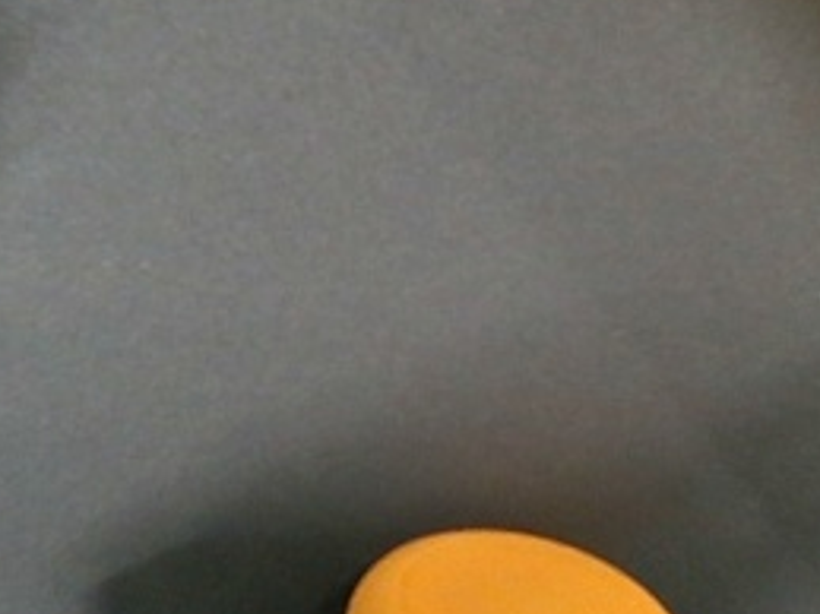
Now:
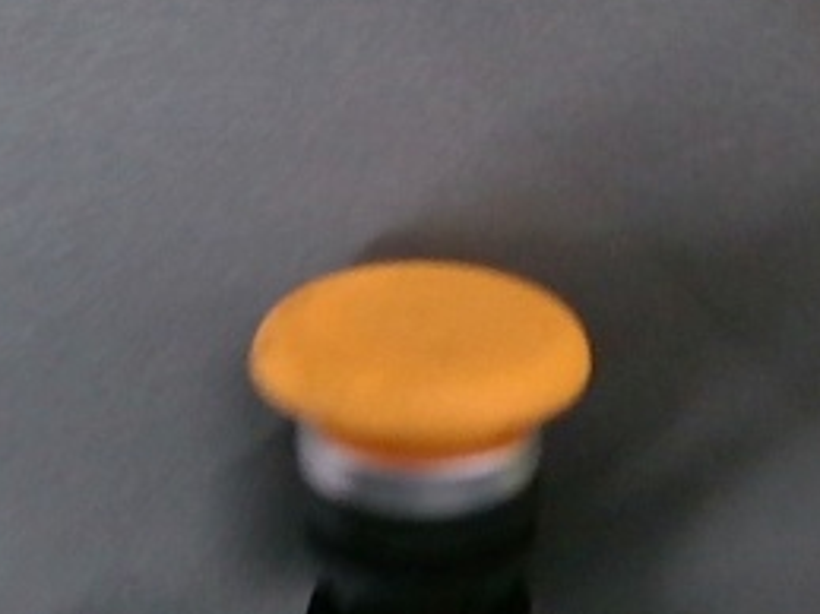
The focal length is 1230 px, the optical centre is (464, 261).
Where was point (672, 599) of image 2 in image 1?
out of view
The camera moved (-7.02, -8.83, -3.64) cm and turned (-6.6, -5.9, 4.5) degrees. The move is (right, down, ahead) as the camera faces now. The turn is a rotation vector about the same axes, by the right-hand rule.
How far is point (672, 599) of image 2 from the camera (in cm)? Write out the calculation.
Same point in image 1: out of view, so can't triangulate
Depth by eye ~ 17.3 cm
